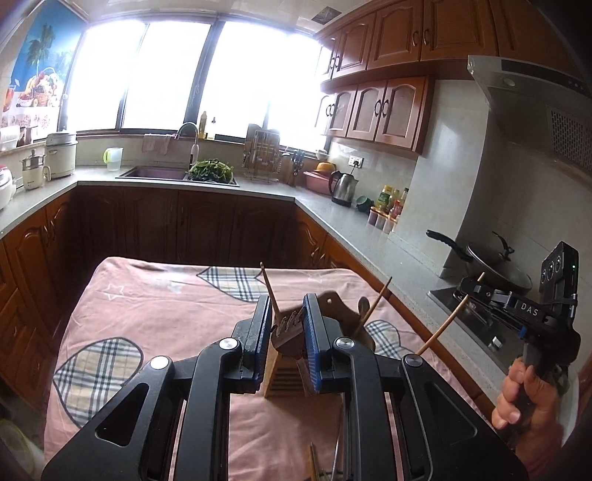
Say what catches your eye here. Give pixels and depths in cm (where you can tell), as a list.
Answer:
- wooden utensil holder [285,377]: 28.9 cm
- stove [507,347]
- sink [159,172]: 140.6 cm
- grey countertop [355,229]: 108.5 cm
- dark wooden fork [289,331]: 11.8 cm

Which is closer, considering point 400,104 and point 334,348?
point 334,348

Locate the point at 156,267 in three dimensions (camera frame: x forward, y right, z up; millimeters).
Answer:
(547, -347, -67)

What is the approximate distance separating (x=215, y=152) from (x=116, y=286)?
4.798 feet

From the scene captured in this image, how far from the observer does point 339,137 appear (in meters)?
1.467

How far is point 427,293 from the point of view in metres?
0.641

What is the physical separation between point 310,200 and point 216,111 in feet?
3.795

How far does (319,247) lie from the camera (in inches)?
44.61

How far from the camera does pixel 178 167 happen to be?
1571mm

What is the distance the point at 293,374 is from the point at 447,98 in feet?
3.896

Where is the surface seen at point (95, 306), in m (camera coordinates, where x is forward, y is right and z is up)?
(0.350, -0.406, -0.137)

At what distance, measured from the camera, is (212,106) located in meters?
1.641

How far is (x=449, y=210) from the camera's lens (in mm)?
761

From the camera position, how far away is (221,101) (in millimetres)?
1649

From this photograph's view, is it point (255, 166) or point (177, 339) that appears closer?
point (177, 339)

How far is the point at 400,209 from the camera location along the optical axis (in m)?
1.208

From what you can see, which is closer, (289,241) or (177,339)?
(177,339)

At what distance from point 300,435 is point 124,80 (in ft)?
7.965
